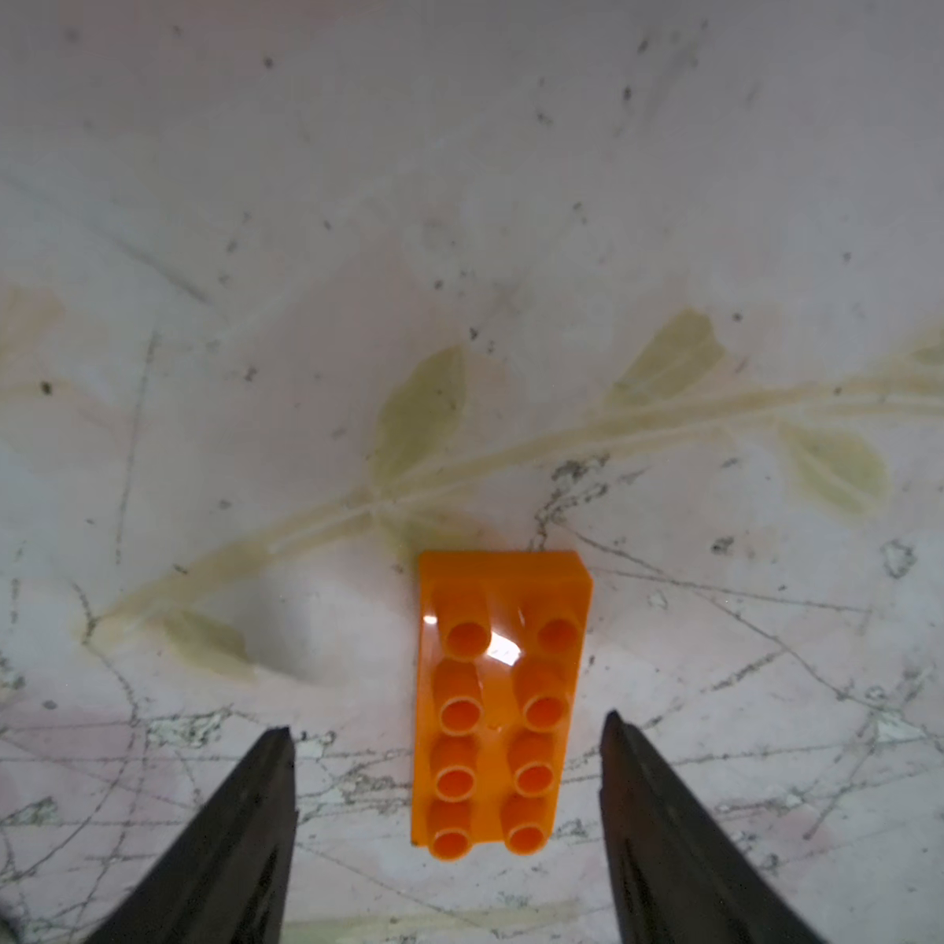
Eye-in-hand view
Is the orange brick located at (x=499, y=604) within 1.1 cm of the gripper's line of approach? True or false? false
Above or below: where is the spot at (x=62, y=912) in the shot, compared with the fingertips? Below.
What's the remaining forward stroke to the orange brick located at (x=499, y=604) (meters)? 0.01 m.
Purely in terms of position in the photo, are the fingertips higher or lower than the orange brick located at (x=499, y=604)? Lower.
